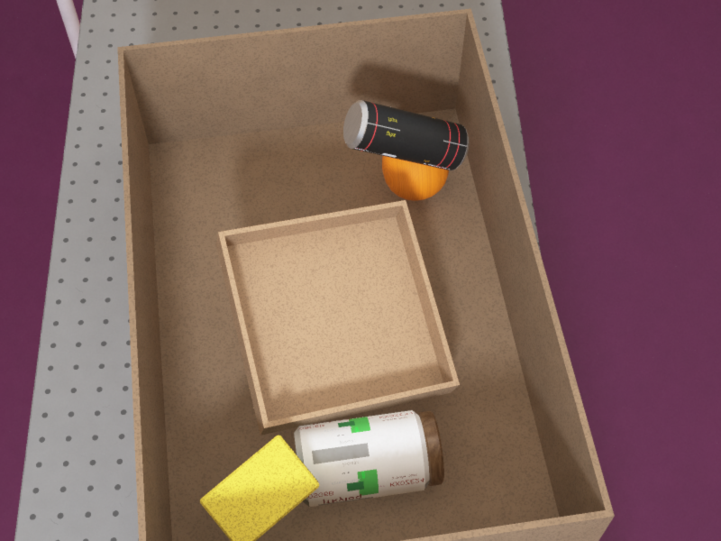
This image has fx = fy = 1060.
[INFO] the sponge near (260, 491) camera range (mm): 982
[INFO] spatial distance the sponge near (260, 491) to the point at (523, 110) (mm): 1428
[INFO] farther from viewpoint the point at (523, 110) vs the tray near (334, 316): point at (523, 110)
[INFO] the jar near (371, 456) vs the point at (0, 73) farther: point at (0, 73)
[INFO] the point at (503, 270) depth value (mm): 1191
